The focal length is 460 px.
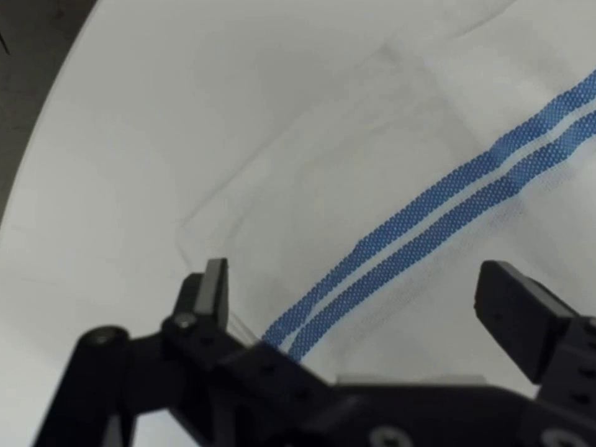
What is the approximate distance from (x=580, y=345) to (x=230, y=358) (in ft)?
0.27

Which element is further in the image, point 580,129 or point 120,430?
point 580,129

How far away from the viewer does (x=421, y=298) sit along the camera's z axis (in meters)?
0.23

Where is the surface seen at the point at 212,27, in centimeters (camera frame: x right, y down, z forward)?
(-3.8, -8.8, 20.1)

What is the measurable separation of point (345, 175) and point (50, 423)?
161 mm

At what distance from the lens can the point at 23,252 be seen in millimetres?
211

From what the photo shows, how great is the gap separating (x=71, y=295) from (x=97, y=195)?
5.1 centimetres

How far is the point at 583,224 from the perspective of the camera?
0.737ft

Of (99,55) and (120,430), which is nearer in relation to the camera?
(120,430)

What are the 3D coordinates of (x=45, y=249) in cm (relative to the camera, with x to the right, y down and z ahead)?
(-12.2, 1.2, 21.1)

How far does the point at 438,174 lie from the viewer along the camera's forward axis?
0.22 meters

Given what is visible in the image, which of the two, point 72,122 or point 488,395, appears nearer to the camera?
point 488,395

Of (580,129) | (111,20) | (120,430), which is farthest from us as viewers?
(580,129)

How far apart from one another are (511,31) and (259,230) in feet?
0.47

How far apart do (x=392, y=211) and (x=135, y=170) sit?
12.2 centimetres

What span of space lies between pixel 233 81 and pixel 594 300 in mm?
201

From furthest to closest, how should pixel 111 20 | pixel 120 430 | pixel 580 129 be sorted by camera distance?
pixel 580 129
pixel 111 20
pixel 120 430

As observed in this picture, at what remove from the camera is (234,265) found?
0.22m

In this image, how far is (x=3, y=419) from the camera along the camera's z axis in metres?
0.22

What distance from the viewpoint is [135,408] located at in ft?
0.36

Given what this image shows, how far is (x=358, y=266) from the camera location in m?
0.22

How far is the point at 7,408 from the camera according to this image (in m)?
0.22

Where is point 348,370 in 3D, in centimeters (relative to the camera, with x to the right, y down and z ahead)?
(2.5, 7.3, 22.9)
